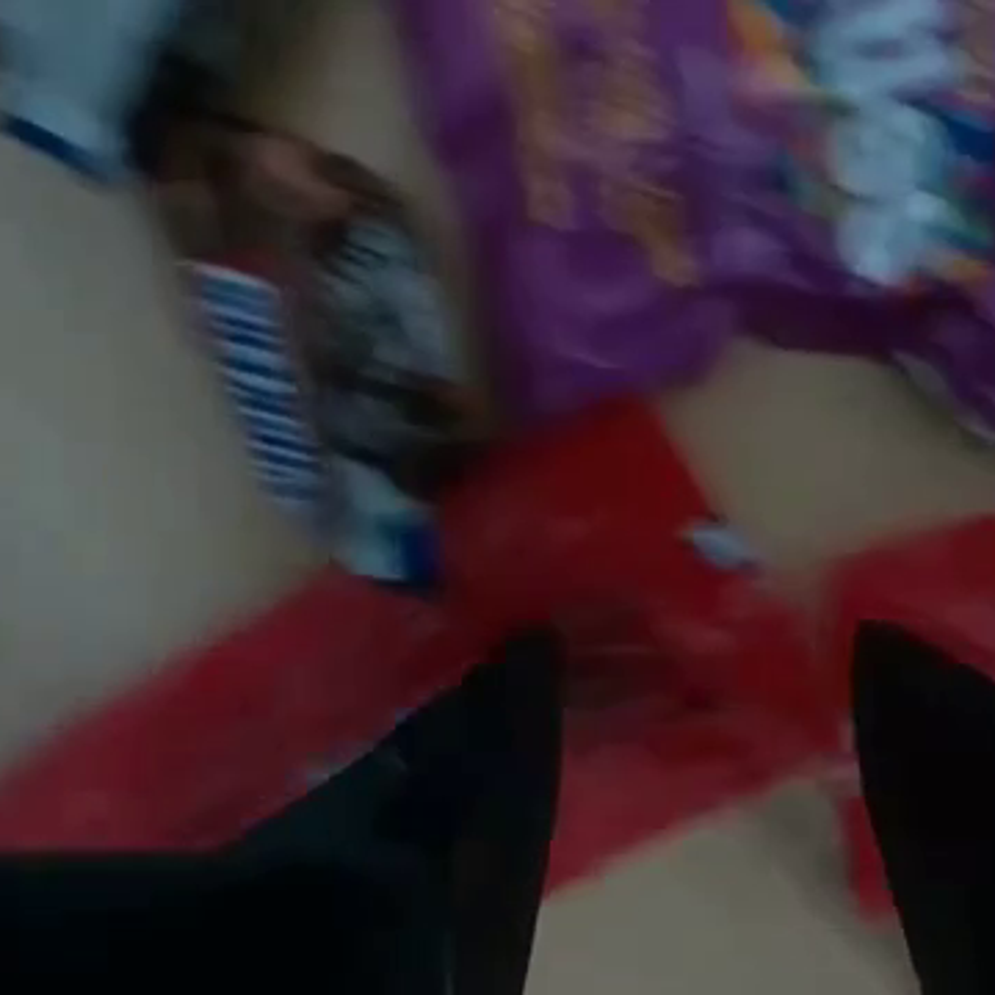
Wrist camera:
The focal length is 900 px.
How far away is the purple packet at pixel (725, 161) from the hand's fingertips? Distance is 5.7 centimeters.
